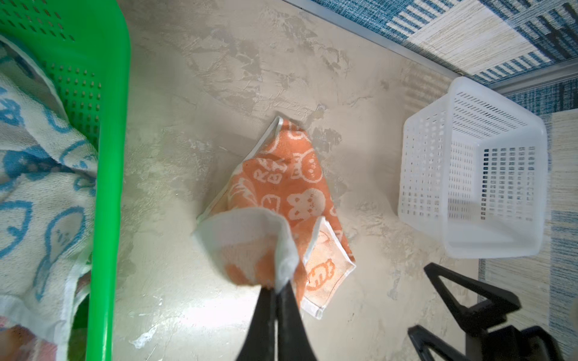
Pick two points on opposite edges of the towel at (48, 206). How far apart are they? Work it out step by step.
True span ≈ 22.3 cm
Endpoints: (48, 78), (48, 342)
Span in the image = 342 - 78 = 264 px
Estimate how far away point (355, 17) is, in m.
0.40
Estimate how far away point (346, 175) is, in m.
0.36
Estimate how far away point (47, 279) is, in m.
0.15
